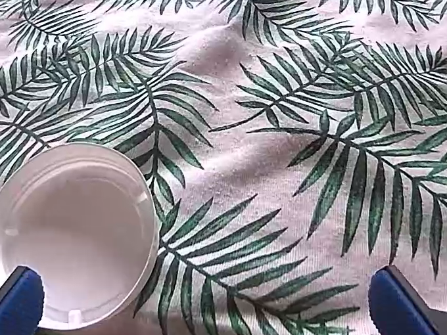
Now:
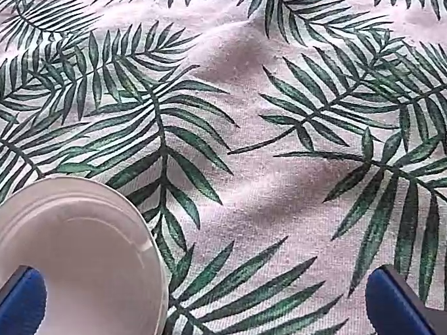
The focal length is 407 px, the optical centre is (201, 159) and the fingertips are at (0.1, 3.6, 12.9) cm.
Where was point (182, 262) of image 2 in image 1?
[170, 214]
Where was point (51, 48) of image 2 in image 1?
[58, 48]
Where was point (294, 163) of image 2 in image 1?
[263, 137]
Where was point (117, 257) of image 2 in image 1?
[116, 209]
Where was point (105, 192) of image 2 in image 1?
[110, 154]
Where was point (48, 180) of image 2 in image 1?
[59, 148]
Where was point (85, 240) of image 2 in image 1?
[90, 196]
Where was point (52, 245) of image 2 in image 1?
[61, 203]
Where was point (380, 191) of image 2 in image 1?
[334, 158]
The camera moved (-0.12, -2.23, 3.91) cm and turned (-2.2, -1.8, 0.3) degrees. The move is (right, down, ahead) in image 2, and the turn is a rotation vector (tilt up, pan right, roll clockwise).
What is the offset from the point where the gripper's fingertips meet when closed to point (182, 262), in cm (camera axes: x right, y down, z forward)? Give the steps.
Match in image 1: (170, 214)
Lens distortion: small
Without the rotation = (170, 214) rotated by (2.2, 1.8, -0.3) degrees = (183, 198)
Shift in y = 198 - 262 = -64 px
Pixels from centre = 198 - 159 = 39 px
Depth = (focal length * move down - pixels from centre * move ahead) / shift = (407 * (-2.23) - 39 * 3.91) / (-64) = (-907.61 - 152.49) / (-64) = -1060.1 / (-64) = 16.6 cm
Right of the camera = (x - centre x) * depth / focal length = (182 - 201) * 16.6 / 407 = -0.8 cm
Down from the camera = (y - centre y) * depth / focal length = (262 - 159) * 16.6 / 407 = 4.2 cm
From the fingertips = (right, down, depth) - fingertips = (-0.8, 4.2, 16.6) - (0.1, 3.6, 12.9) = (-0.9, 0.6, 3.7) cm
Would closing now pinch that exact spot? no
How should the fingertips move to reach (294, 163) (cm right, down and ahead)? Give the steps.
Match in image 1: (263, 137)
Lens distortion: small
Without the rotation = (263, 137) rotated by (2.2, 1.8, -0.3) degrees = (276, 121)
Shift in y = 121 - 163 = -42 px
Pixels from centre = 121 - 159 = -38 px
Depth = (focal length * move down - pixels from centre * move ahead) / shift = (407 * (-2.23) - (-38) * 3.91) / (-42) = (-907.61 - (-148.58)) / (-42) = -759.03 / (-42) = 18.1 cm
Right of the camera = (x - centre x) * depth / focal length = (294 - 201) * 18.1 / 407 = 4.1 cm
Down from the camera = (y - centre y) * depth / focal length = (163 - 159) * 18.1 / 407 = 0.2 cm
From the fingertips = (right, down, depth) - fingertips = (4.1, 0.2, 18.1) - (0.1, 3.6, 12.9) = (4.0, -3.4, 5.2) cm
Would closing now pinch that exact spot? no
